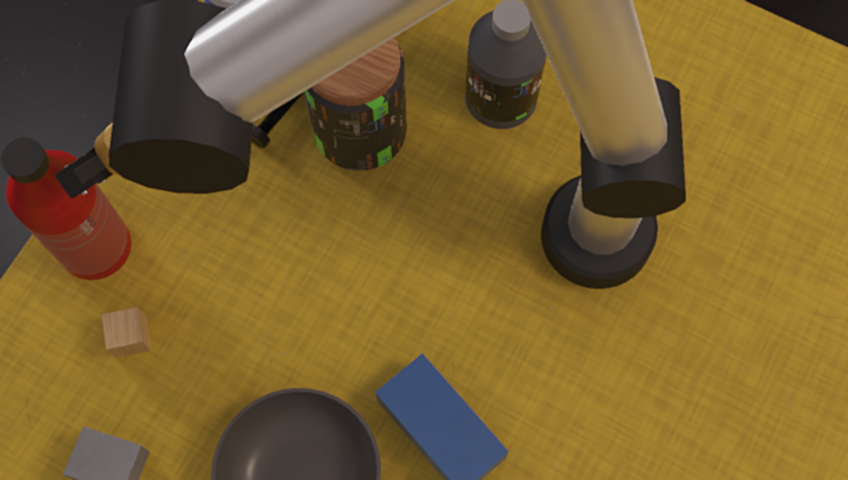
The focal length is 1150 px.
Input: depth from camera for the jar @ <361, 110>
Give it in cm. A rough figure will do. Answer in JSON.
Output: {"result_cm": 89}
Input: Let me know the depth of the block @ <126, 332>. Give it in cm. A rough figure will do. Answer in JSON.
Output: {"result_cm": 93}
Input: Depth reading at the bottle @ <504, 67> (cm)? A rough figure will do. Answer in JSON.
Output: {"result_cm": 92}
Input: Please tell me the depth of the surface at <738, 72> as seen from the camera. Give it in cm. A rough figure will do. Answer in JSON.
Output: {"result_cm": 104}
